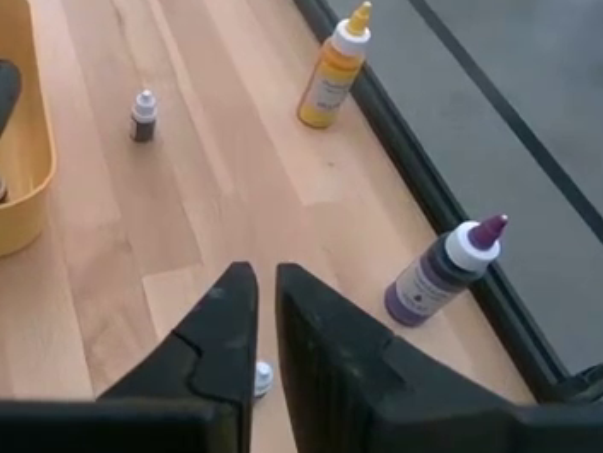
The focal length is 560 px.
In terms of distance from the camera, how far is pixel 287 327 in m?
0.094

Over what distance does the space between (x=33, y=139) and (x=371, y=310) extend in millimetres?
281

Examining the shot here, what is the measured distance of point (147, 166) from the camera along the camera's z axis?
16.66 inches

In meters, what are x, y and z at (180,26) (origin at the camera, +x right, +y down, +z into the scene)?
(-0.118, -0.195, 0.525)

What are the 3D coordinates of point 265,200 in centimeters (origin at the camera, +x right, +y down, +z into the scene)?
(-2.9, -2.0, 44.1)

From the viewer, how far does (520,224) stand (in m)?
1.685

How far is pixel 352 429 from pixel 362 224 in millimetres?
393

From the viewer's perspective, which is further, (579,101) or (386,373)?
(579,101)

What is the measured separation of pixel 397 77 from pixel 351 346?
1.924 metres

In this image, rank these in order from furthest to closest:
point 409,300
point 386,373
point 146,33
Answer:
1. point 146,33
2. point 409,300
3. point 386,373

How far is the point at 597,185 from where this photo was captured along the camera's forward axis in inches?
74.07

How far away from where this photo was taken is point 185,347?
0.231 ft

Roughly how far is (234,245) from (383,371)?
34.7 centimetres

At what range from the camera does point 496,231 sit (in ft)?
1.125

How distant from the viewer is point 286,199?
17.65 inches

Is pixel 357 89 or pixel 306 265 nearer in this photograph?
pixel 306 265

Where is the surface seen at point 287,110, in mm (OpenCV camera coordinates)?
(-14, -105, 504)

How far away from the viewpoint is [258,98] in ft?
1.647

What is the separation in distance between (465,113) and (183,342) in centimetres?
193.8

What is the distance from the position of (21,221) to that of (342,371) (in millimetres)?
297

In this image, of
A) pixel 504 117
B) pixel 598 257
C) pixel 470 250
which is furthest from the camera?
pixel 504 117

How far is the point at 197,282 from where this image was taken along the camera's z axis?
384 millimetres

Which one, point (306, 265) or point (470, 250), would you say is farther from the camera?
point (306, 265)
